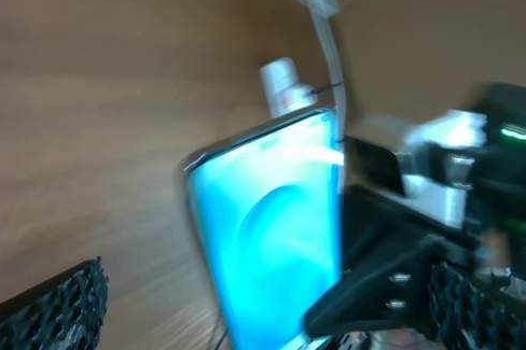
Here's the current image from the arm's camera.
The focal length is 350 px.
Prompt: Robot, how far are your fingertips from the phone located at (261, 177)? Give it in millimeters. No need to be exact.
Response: 53 mm

